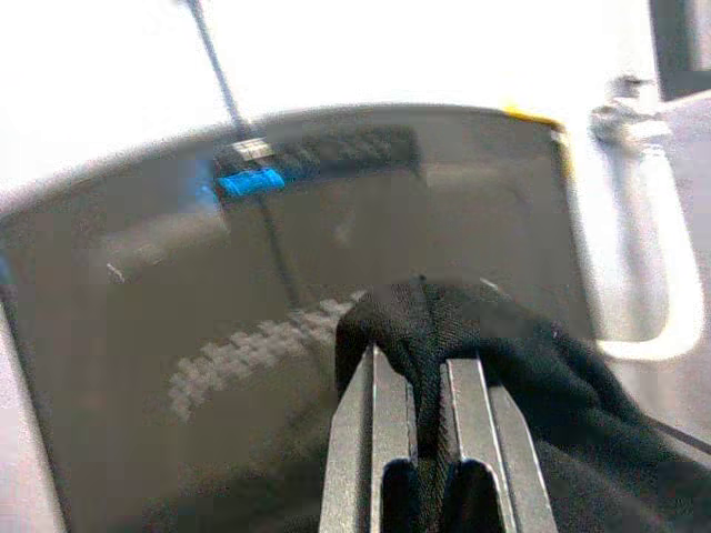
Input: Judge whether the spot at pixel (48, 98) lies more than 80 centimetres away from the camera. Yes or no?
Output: no
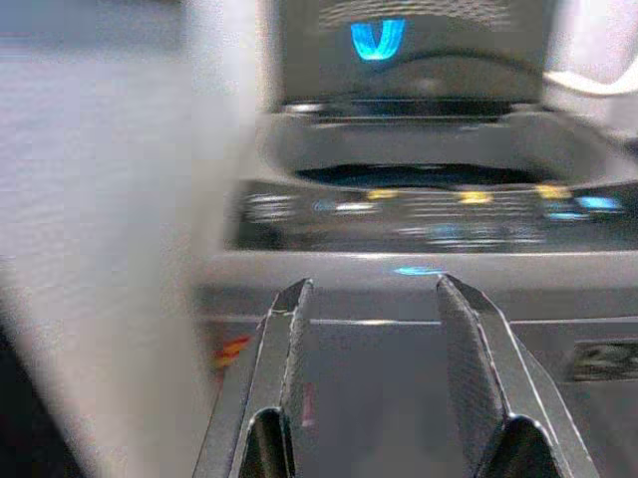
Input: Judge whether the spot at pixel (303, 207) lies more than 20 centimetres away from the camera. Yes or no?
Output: yes
